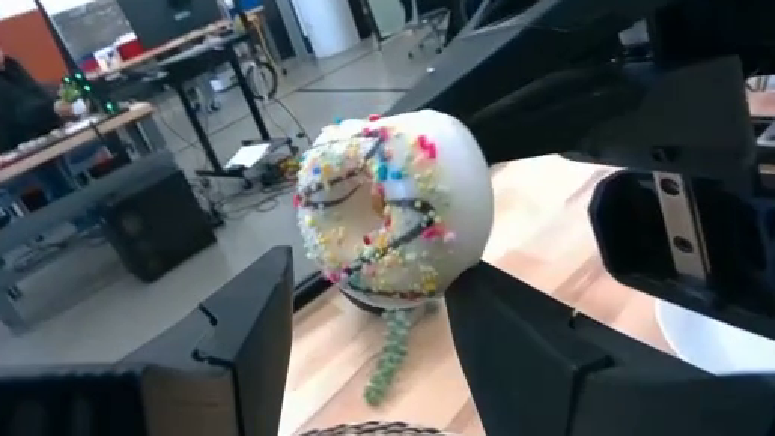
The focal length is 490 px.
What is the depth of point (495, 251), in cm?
58.5
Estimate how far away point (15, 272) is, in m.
3.394
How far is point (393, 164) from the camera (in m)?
0.093
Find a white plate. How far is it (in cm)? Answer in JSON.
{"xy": [712, 345], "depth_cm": 36.6}
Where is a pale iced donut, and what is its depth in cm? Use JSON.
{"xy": [395, 197], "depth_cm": 9.3}
